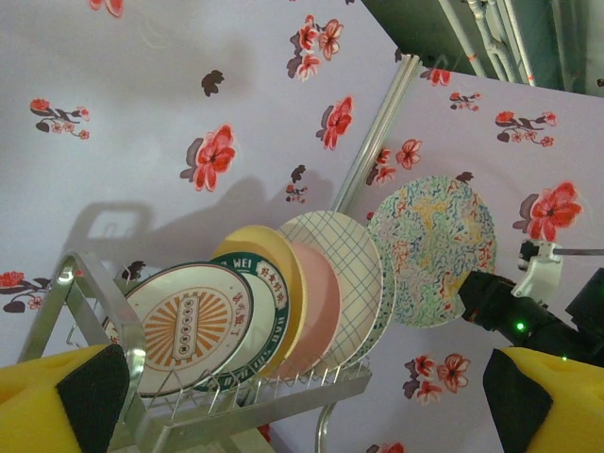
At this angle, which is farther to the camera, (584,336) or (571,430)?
(584,336)

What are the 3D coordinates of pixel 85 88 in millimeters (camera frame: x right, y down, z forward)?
(-271, -173, 460)

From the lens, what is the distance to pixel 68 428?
0.07 m

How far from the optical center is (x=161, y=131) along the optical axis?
54.7 cm

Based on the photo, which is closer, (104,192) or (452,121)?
(104,192)

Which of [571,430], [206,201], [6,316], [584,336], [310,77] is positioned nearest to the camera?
[571,430]

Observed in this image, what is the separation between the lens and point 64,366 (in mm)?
78

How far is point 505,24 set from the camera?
264.0 centimetres

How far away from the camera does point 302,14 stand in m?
0.63

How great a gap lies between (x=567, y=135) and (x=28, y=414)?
0.81 m

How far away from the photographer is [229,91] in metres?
0.59

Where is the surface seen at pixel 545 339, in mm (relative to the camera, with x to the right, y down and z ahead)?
(261, 121, 394)

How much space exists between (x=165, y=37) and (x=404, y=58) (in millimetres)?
557

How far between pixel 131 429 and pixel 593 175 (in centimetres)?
75.6

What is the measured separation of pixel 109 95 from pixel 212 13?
189 millimetres

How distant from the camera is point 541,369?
75 mm

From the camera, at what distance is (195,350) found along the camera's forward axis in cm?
39.3

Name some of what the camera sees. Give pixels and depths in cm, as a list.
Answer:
- rack (283, 396): 39.8 cm
- cream grid-patterned plate (349, 274): 53.3 cm
